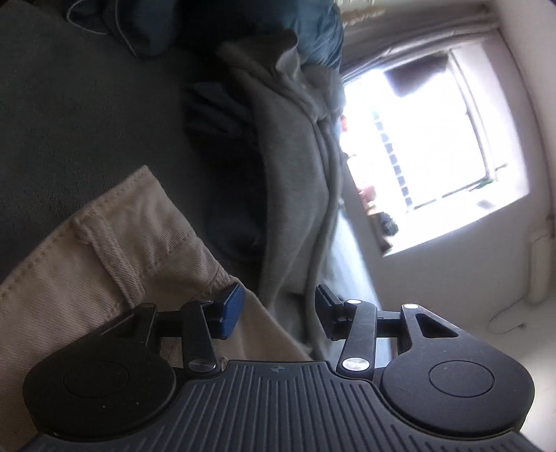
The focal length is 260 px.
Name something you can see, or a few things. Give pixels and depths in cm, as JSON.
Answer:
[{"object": "blue duvet", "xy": [312, 27], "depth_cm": 31.7}, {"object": "grey hooded garment", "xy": [295, 167], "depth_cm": 25.8}]

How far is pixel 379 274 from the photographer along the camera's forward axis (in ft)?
6.84

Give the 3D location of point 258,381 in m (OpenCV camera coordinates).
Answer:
(-0.005, 0.036, 0.054)

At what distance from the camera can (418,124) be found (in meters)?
1.93

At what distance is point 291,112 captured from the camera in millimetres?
275

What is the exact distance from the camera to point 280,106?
0.26m

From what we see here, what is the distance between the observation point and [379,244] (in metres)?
2.07

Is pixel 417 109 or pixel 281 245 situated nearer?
pixel 281 245

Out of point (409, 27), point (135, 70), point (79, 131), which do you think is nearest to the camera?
point (79, 131)

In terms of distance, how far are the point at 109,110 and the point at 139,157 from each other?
4.4 cm

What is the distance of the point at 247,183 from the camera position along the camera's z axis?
9.86 inches

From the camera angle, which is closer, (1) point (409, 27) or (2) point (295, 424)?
(2) point (295, 424)

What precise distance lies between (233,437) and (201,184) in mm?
219

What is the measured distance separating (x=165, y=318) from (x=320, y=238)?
263mm

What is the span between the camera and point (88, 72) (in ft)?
0.41

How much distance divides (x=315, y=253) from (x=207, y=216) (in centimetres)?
15.7

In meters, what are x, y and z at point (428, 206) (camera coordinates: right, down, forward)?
(1.539, -0.236, 2.357)

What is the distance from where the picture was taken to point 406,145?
207.2cm
